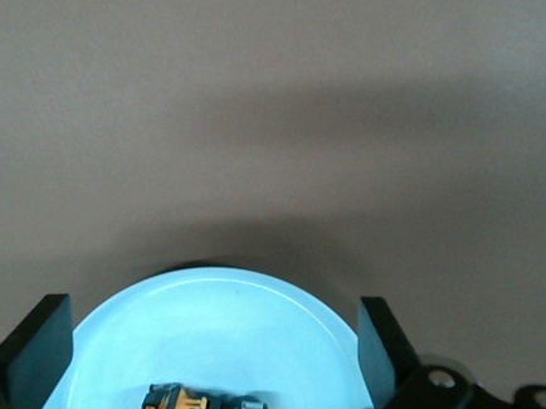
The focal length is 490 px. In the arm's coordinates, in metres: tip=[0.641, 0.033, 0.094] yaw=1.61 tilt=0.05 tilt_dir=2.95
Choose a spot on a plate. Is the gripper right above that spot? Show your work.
Plate: at (218, 336)
Where the gripper would land: (224, 246)
Error right in the picture ≈ -0.005 m
Error up in the picture ≈ -0.049 m
Picture right, in the arm's axes = (cos(yaw), sin(yaw)) = (cos(1.61), sin(1.61)) = (-0.039, 0.999)
Picture up, in the arm's axes = (-sin(yaw), cos(yaw)) = (-0.999, -0.039)
Move = error right * picture right + error up * picture up = -0.005 * (-0.039, 0.999) + (-0.049) * (-0.999, -0.039) = (0.049, -0.003) m
Goal = tip + move = (0.641, 0.033) + (0.049, -0.003) = (0.690, 0.030) m
Distance to move = sqrt(0.049^2 + (-0.003)^2) = 0.049 m
Lined up (within 0.02 m)? 0.049 >= 0.02, so no
